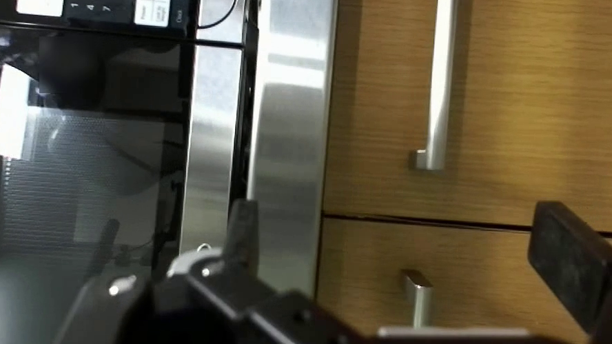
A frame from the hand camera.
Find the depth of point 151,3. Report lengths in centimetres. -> It's about 44.1 cm away.
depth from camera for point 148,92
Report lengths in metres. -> I'd estimate 0.441 m.
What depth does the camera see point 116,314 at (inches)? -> Depth: 3.9 in.
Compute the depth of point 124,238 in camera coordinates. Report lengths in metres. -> Approximately 0.436 m.
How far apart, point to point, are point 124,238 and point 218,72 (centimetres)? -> Around 16.7 cm.
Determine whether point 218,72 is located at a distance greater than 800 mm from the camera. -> no
